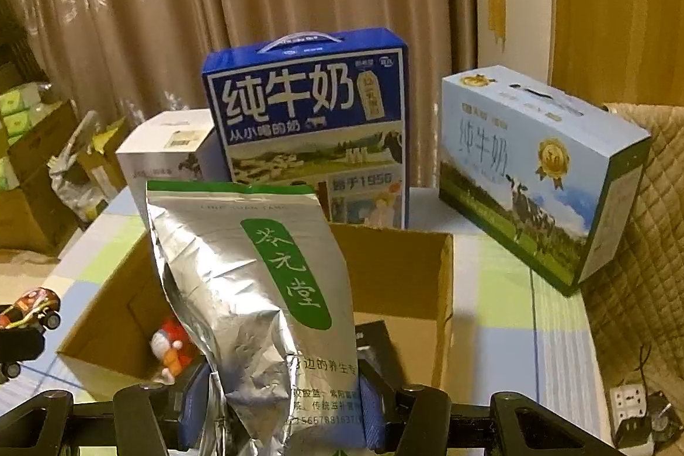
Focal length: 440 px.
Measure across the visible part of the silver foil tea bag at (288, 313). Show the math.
True size ≈ 5.2 cm
Edges: (196, 343), (351, 293)
Apparent size = sqrt((351 - 196)^2 + (343 - 293)^2) = 163 px
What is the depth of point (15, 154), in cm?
108.5
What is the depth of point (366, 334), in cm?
43.4
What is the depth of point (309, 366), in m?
0.115
